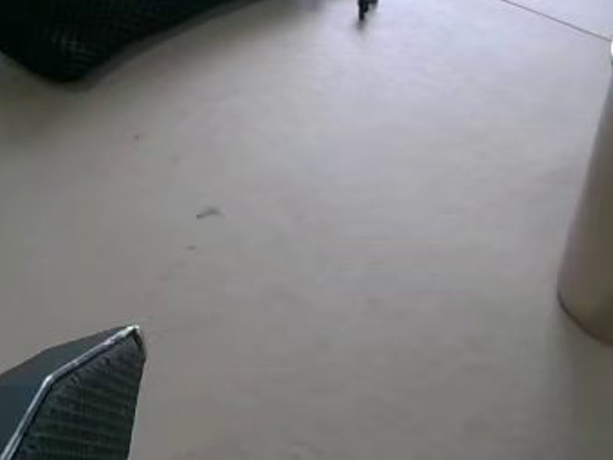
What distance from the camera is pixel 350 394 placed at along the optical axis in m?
0.197

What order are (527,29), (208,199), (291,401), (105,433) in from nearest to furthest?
(105,433)
(291,401)
(208,199)
(527,29)

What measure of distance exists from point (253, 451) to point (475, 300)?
8.7cm

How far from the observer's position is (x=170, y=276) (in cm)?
23.0

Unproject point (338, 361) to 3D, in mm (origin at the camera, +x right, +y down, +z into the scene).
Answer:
(9, 39, 205)

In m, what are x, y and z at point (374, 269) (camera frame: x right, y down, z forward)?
(0.022, 0.013, 0.234)

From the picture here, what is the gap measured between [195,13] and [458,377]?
237 millimetres

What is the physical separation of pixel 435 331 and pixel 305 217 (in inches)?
2.55

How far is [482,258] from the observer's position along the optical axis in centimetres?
23.9

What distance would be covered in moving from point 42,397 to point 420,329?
0.515 ft

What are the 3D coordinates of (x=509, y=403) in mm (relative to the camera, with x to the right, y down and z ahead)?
(57, 49, 196)

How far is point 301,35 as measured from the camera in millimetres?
349

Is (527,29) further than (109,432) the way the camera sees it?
Yes

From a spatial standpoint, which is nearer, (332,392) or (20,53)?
(332,392)

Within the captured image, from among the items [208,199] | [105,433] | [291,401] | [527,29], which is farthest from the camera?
[527,29]

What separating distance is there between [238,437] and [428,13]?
255mm

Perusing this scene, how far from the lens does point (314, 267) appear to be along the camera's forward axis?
0.768ft

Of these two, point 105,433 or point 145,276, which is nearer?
point 105,433

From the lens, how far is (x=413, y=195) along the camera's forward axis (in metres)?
0.262

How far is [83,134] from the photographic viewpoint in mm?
287

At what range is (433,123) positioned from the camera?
297 mm

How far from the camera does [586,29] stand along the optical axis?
36.2cm

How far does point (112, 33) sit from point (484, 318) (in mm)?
212
